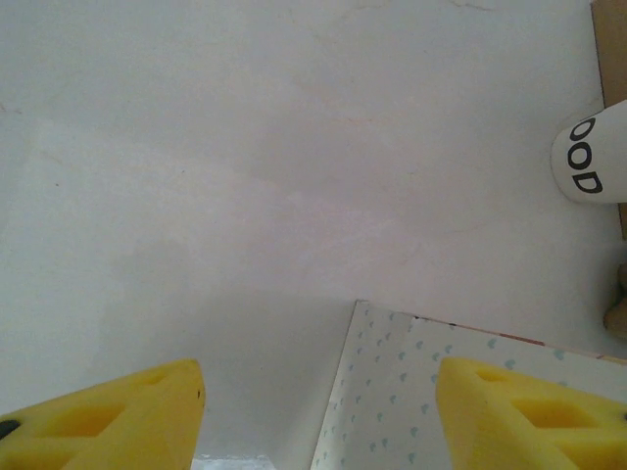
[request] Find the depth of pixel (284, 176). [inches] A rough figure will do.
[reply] 8 in.
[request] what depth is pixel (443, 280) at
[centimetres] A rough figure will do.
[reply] 24 cm.
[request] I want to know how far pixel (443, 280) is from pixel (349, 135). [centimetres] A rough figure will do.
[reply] 11 cm.
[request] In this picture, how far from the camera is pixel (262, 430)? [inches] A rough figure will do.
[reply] 8 in.
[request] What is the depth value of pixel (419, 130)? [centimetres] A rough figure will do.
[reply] 25 cm.
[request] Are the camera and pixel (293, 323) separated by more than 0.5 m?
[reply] No.
